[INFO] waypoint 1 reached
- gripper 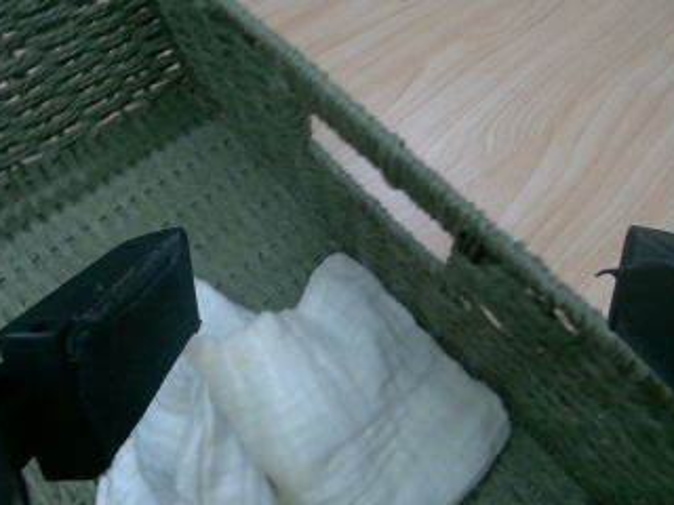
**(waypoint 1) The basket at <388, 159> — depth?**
The depth is 14.1 centimeters.

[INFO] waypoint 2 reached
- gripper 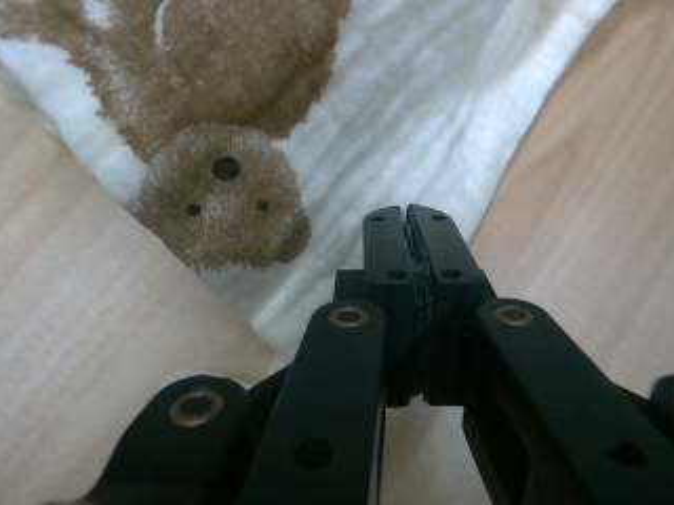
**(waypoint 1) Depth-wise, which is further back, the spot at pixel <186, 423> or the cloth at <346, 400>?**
It would be the cloth at <346, 400>.

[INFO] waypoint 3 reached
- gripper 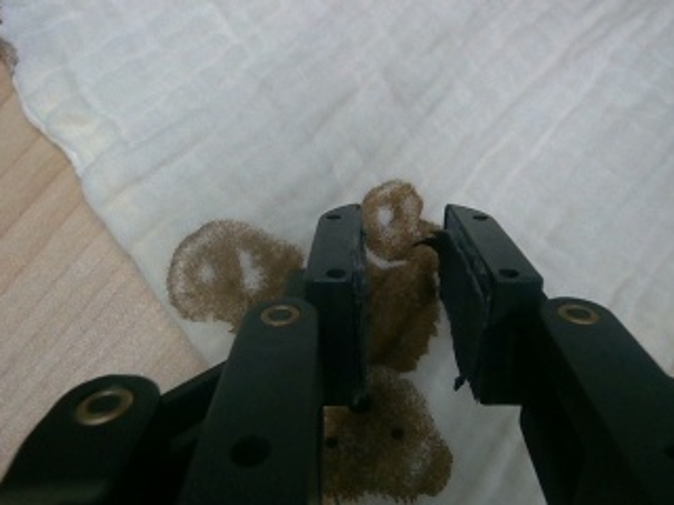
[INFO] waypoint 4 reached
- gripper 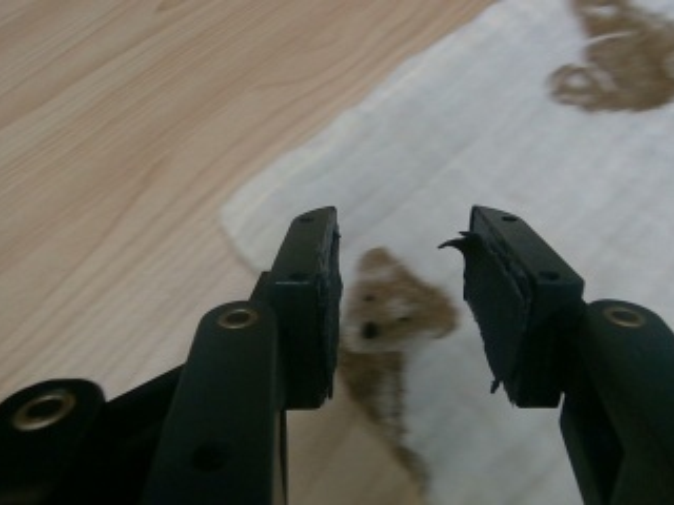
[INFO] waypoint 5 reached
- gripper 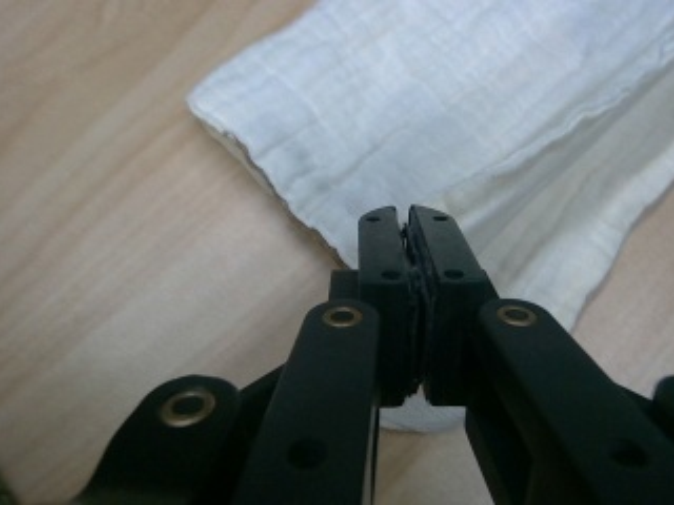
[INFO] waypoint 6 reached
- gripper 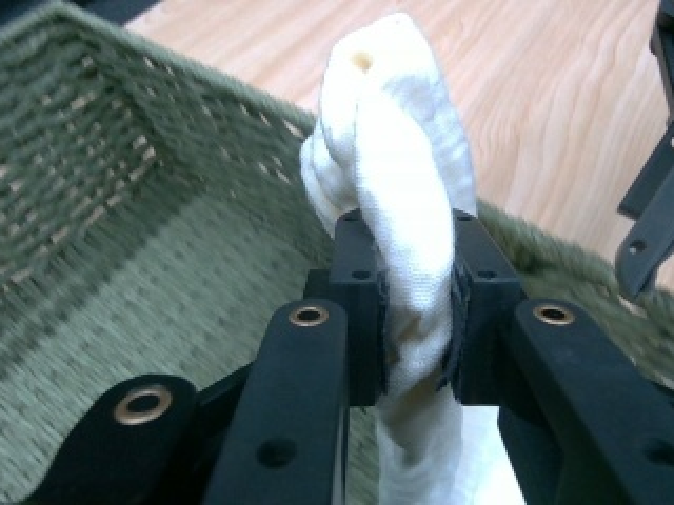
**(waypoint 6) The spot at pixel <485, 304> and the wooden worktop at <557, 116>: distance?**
roughly 29.4 centimeters

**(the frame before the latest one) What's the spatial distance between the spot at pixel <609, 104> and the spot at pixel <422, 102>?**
Straight line: 6.8 centimeters.

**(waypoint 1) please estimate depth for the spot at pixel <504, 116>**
The spot at pixel <504, 116> sits about 29.4 centimeters away.

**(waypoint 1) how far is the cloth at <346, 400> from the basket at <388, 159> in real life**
Close to 9.9 centimeters.

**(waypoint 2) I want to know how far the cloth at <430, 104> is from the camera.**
11.3 centimeters from the camera.

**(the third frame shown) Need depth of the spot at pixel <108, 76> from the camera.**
I'd estimate 12.9 centimeters.

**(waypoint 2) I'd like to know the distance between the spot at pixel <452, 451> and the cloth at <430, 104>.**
It's about 8.3 centimeters.

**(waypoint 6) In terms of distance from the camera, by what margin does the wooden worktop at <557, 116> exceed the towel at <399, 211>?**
Roughly 22.8 centimeters farther from the camera.

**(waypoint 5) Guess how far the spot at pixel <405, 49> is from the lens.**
17.0 centimeters.

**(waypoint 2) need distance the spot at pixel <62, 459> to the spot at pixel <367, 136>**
Looks like 9.8 centimeters.

